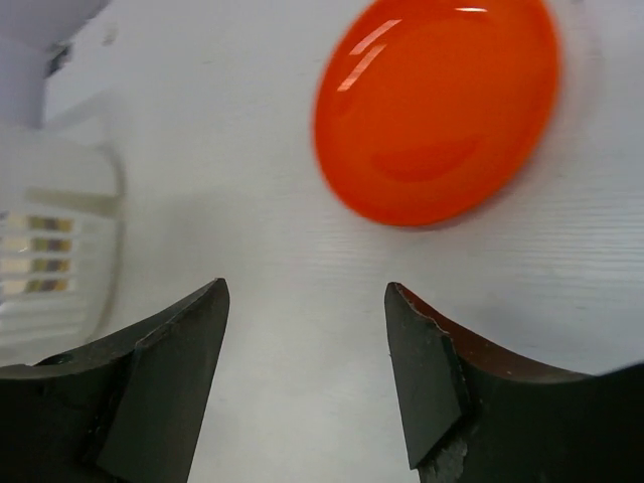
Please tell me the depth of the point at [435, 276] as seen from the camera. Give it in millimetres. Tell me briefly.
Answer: About 223 mm.
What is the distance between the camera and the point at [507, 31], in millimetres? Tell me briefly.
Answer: Looks like 196 mm.
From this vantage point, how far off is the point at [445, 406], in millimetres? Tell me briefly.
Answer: It's roughly 82 mm from the lens.
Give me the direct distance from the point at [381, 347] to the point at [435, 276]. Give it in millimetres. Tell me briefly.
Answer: The distance is about 56 mm.
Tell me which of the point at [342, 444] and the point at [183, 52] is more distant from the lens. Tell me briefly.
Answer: The point at [183, 52] is further away.
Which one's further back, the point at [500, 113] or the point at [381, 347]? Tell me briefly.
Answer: The point at [381, 347].
